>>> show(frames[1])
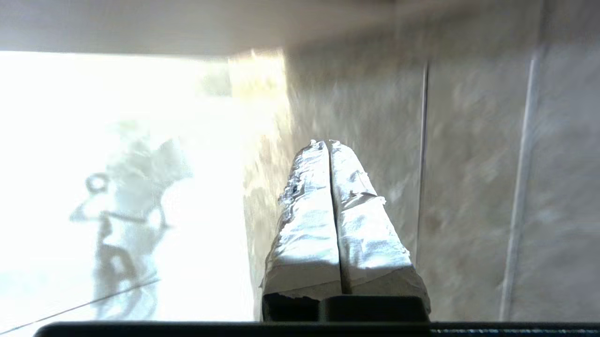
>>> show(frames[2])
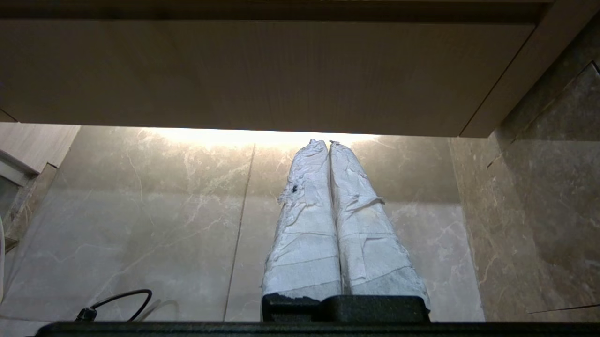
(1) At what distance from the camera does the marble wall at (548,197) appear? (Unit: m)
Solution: 0.495 m.
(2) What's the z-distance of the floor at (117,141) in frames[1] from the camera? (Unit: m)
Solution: 0.497 m.
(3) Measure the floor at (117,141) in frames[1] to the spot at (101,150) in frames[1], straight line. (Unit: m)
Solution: 0.028 m.
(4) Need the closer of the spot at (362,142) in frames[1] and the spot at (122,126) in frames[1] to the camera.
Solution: The spot at (362,142) in frames[1].
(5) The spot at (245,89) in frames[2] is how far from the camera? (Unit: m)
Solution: 0.549 m.
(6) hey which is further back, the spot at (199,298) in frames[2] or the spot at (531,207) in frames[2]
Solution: The spot at (199,298) in frames[2].
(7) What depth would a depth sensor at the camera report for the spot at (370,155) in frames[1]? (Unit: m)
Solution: 0.345 m.
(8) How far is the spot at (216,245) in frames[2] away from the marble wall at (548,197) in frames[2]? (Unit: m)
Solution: 0.665 m.
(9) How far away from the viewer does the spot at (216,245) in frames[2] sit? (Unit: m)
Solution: 0.722 m.
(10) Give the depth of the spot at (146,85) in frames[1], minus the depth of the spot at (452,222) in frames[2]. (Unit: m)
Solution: -0.221 m.
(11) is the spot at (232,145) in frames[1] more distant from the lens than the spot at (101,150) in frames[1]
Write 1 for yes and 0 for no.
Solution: 1
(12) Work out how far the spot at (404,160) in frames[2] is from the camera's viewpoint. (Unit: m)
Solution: 0.826 m.
